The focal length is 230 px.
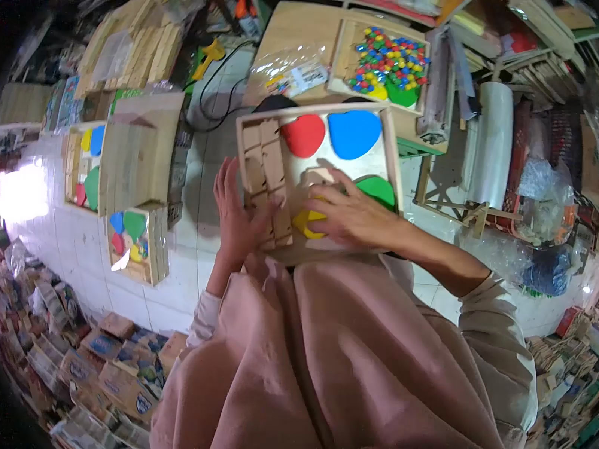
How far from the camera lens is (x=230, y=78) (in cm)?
82.5

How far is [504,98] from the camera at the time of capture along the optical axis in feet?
1.54

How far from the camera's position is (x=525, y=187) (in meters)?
0.52

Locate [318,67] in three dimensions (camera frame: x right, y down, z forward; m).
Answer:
(0.039, -0.424, 0.515)

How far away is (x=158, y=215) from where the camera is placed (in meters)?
0.68

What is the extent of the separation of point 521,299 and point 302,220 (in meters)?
1.74

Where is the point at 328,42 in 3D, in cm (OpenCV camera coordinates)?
(6.7, -52.9, 50.9)

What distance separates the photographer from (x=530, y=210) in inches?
22.00

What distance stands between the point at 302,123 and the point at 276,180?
0.11 meters

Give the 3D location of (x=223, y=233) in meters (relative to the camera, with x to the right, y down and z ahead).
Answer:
(-0.119, 0.014, 0.345)

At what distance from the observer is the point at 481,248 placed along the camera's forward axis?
31.80 inches

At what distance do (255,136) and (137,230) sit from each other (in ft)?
1.93

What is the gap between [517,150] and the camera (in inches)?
22.69

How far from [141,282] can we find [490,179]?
1273mm

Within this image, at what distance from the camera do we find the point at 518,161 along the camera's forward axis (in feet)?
1.86

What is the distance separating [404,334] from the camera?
16.4 centimetres

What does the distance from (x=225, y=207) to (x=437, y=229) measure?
967 mm

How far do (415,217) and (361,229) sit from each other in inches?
30.44
